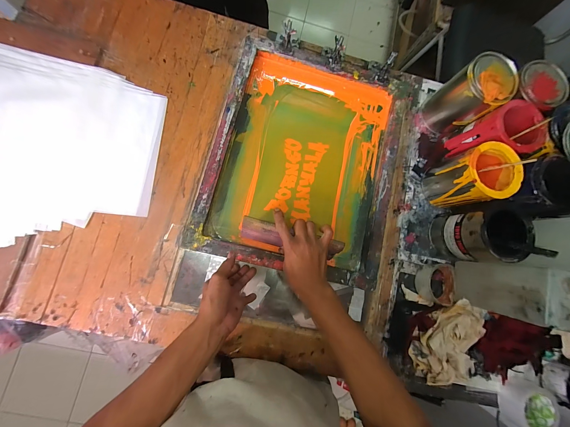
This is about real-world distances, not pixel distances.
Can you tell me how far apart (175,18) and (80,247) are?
55.1 centimetres

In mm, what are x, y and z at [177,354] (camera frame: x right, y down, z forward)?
(-148, 195, 336)

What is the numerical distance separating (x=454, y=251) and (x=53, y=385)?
1.732 m

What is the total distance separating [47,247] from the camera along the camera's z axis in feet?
1.558

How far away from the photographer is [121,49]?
54.6cm

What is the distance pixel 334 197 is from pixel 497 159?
1.072 ft

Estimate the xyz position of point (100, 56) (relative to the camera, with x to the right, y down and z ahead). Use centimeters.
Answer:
(-40.5, -34.6, 53.6)

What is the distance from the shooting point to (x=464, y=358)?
501mm

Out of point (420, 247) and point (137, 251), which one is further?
point (420, 247)

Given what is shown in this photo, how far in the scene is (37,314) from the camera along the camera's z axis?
0.454 m

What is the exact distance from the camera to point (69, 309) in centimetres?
46.7

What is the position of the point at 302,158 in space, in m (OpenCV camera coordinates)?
(0.041, -0.127, 0.563)

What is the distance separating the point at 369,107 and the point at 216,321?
57.0 centimetres

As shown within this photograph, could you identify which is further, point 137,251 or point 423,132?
point 423,132

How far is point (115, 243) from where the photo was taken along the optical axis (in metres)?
0.493

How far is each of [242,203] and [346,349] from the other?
0.336 meters

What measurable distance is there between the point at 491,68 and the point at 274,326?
677 millimetres

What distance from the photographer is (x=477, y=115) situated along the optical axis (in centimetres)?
52.6

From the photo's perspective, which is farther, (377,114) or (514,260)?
(377,114)

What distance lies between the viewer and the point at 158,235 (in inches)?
19.90

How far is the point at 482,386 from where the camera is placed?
547mm
